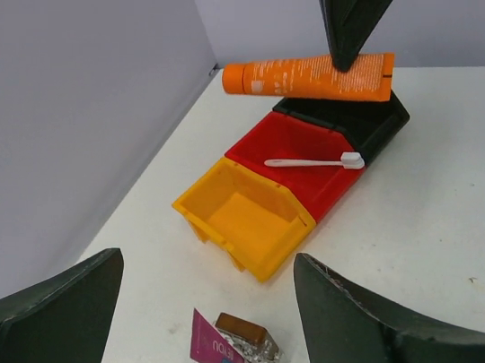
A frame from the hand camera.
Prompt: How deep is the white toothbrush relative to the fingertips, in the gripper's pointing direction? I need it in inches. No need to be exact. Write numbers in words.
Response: Twelve inches

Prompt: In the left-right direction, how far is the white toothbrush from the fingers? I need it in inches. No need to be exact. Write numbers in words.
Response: Right by seven inches

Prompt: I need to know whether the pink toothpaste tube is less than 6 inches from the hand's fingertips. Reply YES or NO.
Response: NO

